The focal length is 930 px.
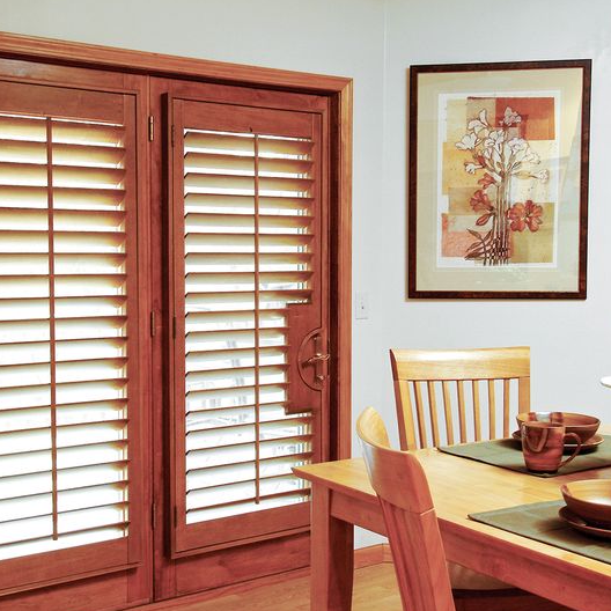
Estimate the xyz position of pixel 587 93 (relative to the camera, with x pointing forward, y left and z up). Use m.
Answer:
(3.82, -1.15, 0.87)

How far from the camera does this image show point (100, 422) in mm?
3307

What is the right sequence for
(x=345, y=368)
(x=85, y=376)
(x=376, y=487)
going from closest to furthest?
(x=376, y=487)
(x=85, y=376)
(x=345, y=368)

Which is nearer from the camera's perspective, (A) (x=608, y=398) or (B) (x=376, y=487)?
(B) (x=376, y=487)

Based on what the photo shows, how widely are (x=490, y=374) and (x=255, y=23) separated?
167 cm

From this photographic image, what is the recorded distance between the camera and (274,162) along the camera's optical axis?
12.0 feet

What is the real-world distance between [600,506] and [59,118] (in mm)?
2297

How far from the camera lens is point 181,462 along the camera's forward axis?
11.5 ft

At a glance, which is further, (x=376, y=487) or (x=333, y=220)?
(x=333, y=220)

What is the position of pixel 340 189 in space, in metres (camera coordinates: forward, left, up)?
(3.79, -0.14, 0.47)

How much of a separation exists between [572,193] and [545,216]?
0.47 ft

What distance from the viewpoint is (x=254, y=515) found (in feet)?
12.1

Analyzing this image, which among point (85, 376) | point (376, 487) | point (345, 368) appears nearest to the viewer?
point (376, 487)

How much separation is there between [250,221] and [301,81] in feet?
1.97

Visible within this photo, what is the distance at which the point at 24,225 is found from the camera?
3132 millimetres

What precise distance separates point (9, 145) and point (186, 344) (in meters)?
0.95

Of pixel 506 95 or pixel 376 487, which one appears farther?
pixel 506 95

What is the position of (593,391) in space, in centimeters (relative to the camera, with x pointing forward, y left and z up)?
(393, -121, -36)

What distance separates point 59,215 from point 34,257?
0.17m

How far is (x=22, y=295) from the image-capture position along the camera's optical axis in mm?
3147

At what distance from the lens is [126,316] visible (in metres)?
3.35

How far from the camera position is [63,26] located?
3.16m

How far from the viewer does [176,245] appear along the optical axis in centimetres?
344
